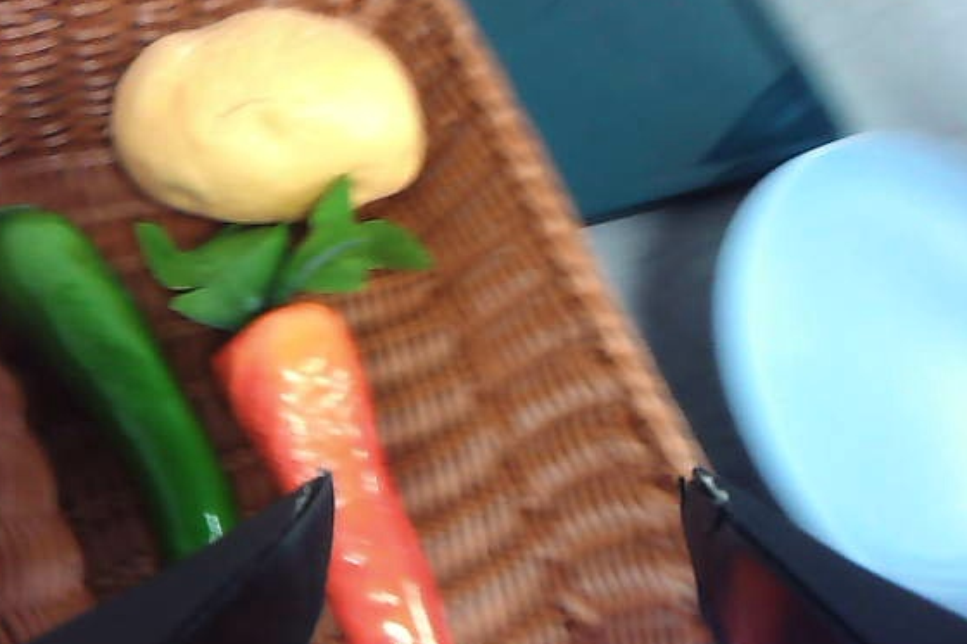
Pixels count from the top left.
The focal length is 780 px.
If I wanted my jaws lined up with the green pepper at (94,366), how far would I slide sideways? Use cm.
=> 11 to the left
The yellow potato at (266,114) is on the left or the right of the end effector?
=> left
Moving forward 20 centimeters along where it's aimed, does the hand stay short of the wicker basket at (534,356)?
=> no
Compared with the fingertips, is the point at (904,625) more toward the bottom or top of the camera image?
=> bottom
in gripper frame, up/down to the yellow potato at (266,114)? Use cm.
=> 5 up
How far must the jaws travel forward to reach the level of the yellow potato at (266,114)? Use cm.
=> 12
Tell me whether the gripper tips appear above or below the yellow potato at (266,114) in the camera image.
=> below
